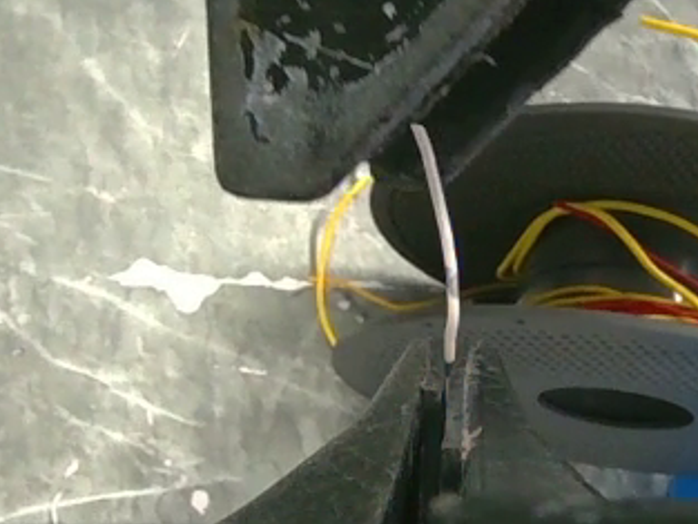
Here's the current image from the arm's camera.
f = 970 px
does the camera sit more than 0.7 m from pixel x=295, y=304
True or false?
False.

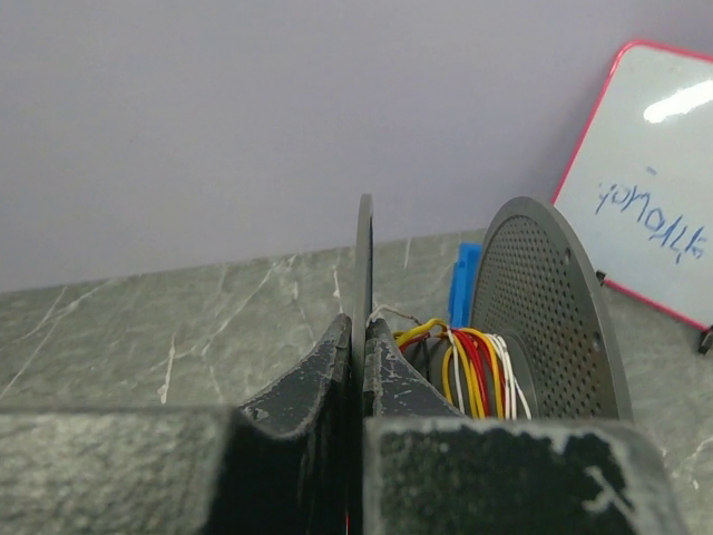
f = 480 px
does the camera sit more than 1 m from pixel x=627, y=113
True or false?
False.

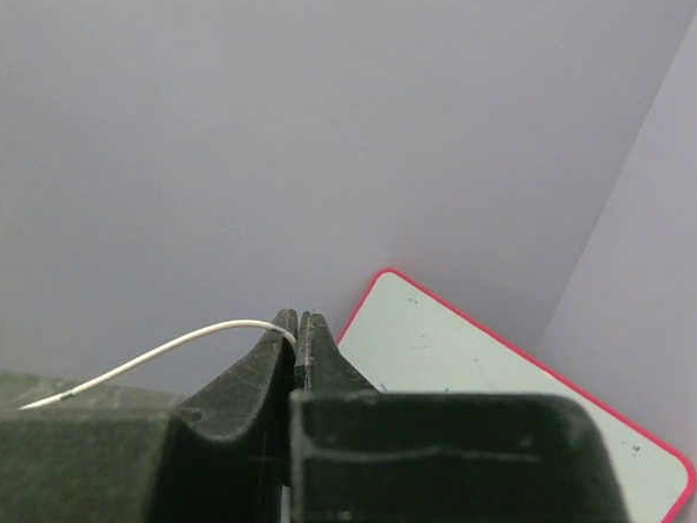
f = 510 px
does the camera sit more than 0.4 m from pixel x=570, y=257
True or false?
True.

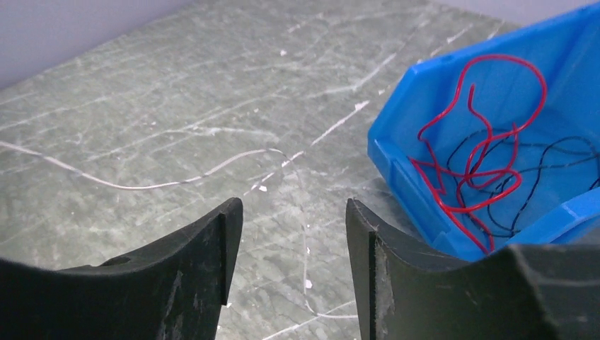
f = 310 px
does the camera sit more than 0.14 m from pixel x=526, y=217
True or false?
True.

